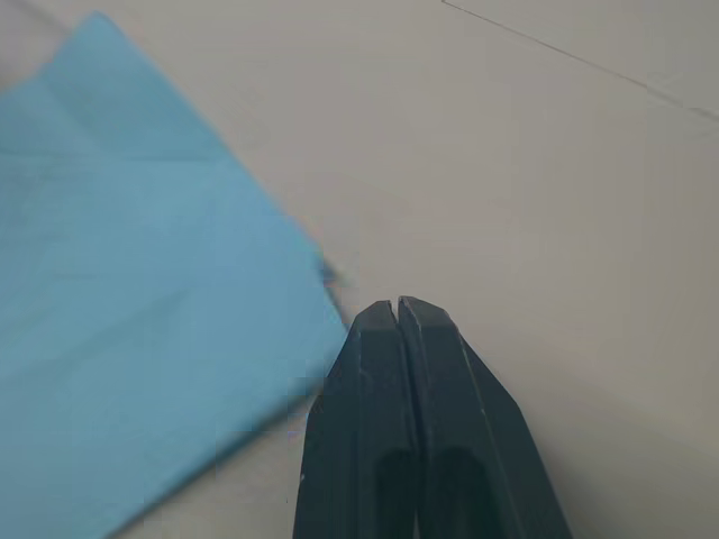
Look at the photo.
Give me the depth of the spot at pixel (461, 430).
roughly 60 millimeters
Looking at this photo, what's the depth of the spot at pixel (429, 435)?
roughly 60 millimeters
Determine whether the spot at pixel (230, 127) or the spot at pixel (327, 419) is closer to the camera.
the spot at pixel (327, 419)
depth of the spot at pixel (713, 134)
roughly 131 millimeters
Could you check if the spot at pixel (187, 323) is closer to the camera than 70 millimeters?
no
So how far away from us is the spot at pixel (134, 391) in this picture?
roughly 93 millimeters
